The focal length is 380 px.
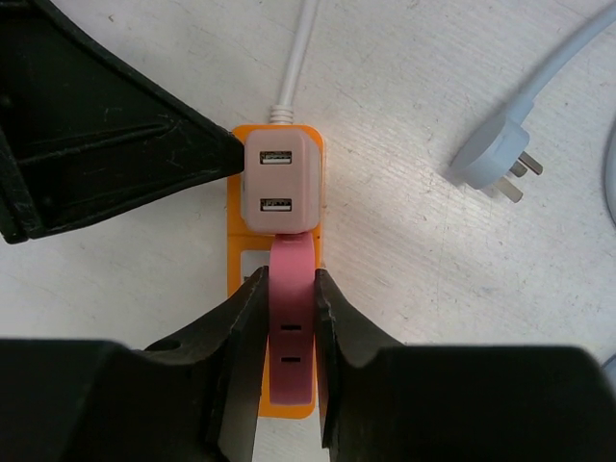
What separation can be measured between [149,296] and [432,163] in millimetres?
189

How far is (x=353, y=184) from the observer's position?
216mm

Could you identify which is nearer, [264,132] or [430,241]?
[264,132]

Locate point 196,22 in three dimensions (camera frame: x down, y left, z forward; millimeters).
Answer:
(-121, 63, 210)

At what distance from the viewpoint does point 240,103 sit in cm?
21.5

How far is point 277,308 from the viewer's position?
138 mm

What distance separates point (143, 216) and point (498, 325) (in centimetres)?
22.3

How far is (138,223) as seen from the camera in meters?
0.23

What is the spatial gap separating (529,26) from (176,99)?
0.608 ft

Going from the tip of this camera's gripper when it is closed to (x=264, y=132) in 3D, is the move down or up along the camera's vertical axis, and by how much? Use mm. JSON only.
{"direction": "up", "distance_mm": 56}

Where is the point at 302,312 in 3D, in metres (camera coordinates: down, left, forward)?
(0.028, 0.002, 0.138)

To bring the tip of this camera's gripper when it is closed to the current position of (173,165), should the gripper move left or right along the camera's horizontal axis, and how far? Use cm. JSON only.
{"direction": "left", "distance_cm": 4.5}

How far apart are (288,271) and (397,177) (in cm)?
10.5

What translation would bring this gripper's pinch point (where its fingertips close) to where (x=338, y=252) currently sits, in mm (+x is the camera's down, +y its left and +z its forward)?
(-7, -24, 73)

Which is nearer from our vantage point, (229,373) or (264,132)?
(229,373)

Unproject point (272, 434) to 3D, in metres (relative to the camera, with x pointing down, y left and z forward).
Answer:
(0.129, 0.023, 0.244)

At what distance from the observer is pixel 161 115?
0.441 feet

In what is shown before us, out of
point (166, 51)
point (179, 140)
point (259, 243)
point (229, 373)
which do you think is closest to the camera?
point (229, 373)

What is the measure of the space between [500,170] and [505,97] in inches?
2.13

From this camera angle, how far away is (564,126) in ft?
0.66

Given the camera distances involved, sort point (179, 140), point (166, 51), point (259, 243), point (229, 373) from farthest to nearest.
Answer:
point (166, 51) → point (259, 243) → point (179, 140) → point (229, 373)

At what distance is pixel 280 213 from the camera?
0.473ft

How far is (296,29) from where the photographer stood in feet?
0.68

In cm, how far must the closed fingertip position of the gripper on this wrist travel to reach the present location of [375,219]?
8.6

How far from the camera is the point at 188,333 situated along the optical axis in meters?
0.08

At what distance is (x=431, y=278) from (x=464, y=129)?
0.282 ft

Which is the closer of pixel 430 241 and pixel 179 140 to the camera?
pixel 179 140
